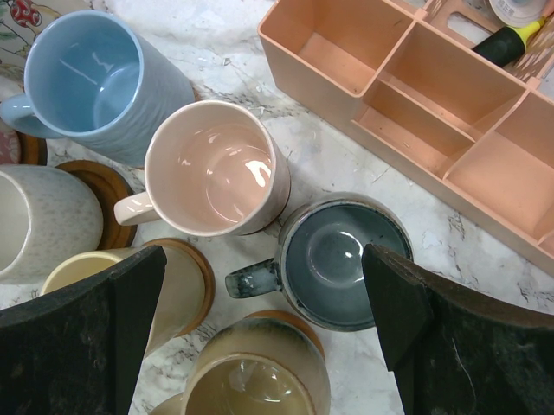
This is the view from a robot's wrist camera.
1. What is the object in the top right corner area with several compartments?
It is a peach-pink plastic organizer tray.
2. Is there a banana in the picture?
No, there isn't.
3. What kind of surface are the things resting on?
A white marble-patterned surface
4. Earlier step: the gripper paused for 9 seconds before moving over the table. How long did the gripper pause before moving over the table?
The gripper paused for 9 seconds.
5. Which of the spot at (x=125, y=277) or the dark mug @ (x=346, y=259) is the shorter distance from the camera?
The spot at (x=125, y=277), it seems.
